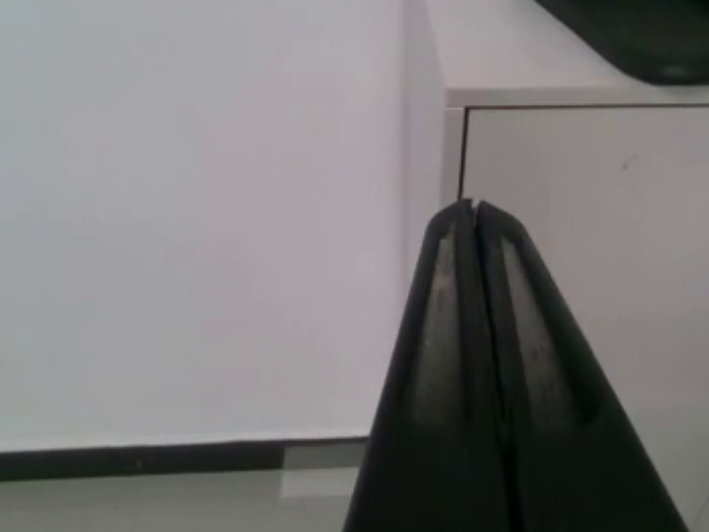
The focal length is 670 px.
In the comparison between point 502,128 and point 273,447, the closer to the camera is point 502,128.
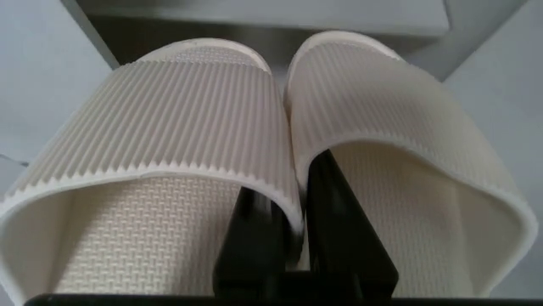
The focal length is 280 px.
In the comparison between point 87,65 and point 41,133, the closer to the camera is point 87,65.
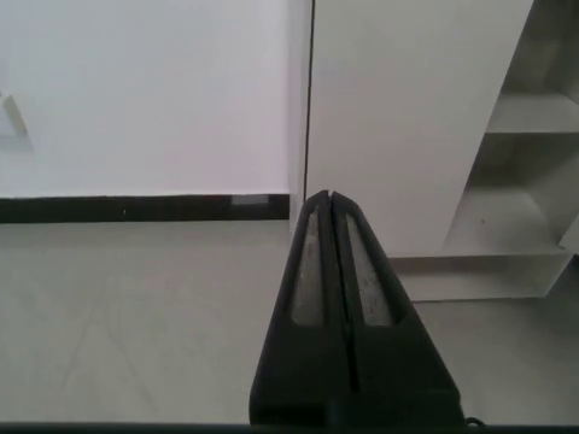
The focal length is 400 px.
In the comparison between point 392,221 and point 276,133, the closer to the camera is point 392,221.
